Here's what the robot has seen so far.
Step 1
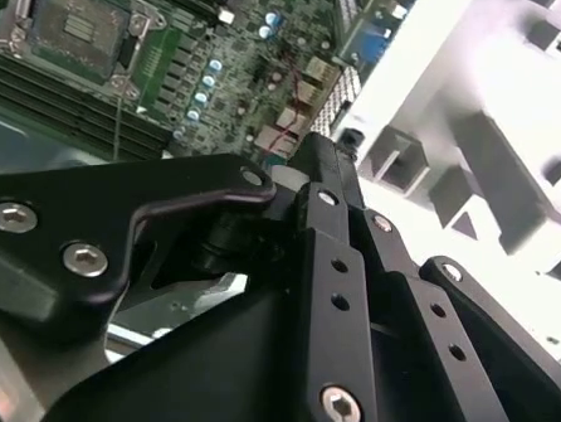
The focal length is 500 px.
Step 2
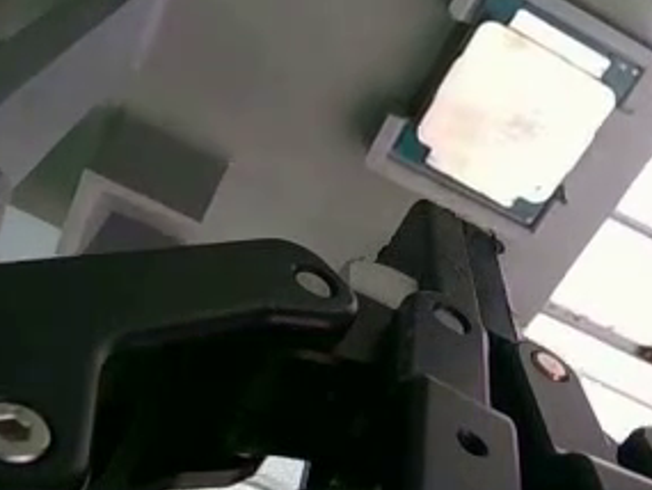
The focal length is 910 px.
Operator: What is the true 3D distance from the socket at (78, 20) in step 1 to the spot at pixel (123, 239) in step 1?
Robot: Going straight from the socket at (78, 20) in step 1 to the spot at pixel (123, 239) in step 1 covers 0.300 m.
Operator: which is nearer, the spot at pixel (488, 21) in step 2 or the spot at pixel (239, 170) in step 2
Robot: The spot at pixel (488, 21) in step 2 and the spot at pixel (239, 170) in step 2 differ in depth, and the closer of them is the spot at pixel (488, 21) in step 2.
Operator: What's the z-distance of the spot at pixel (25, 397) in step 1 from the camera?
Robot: The spot at pixel (25, 397) in step 1 has a depth from the camera of 0.065 m.
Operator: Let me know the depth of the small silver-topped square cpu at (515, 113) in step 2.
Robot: Along the camera's viewing axis, the small silver-topped square cpu at (515, 113) in step 2 is 0.244 m out.
